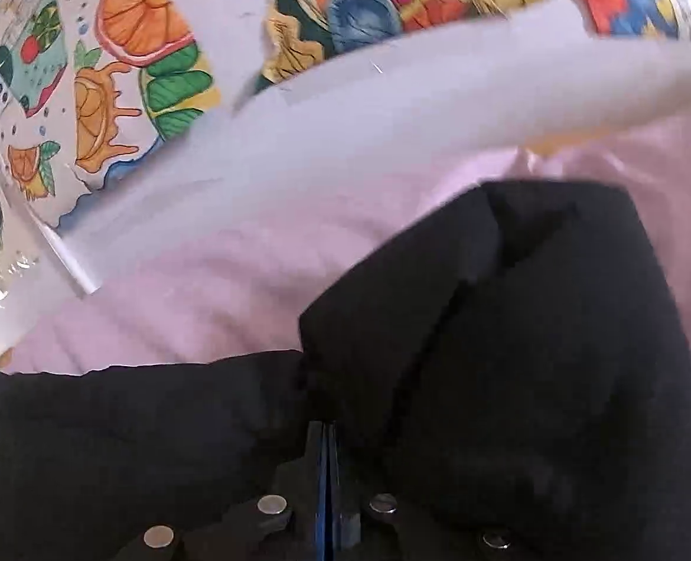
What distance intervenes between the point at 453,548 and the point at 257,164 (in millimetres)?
269

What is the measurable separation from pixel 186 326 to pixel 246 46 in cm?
19.9

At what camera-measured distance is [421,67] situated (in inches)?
8.52

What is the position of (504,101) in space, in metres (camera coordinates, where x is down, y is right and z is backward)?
(-0.131, 0.111, -0.219)

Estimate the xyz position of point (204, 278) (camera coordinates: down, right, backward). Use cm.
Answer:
(-0.3, -8.1, -19.9)

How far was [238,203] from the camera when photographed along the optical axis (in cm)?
28.5

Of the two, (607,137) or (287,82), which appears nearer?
(607,137)

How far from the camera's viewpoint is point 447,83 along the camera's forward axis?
22.0 centimetres

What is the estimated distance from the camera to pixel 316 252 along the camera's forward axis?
0.583 feet

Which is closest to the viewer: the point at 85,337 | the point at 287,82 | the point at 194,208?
the point at 85,337

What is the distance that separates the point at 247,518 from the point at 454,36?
0.905 ft

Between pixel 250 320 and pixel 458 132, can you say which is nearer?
pixel 250 320

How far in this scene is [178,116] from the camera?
24.1 centimetres

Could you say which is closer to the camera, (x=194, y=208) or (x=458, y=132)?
(x=458, y=132)

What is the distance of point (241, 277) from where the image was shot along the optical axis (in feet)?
0.60

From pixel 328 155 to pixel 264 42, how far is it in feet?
0.33

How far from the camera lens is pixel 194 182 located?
277 millimetres

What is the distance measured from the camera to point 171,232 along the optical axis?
0.30m

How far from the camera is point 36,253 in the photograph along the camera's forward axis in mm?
332

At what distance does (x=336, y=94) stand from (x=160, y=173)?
15.8cm

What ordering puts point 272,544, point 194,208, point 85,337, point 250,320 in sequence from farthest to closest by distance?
point 194,208, point 85,337, point 250,320, point 272,544

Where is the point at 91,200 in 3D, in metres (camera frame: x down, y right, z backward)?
(-0.087, -0.241, -0.284)

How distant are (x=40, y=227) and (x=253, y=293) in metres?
0.34
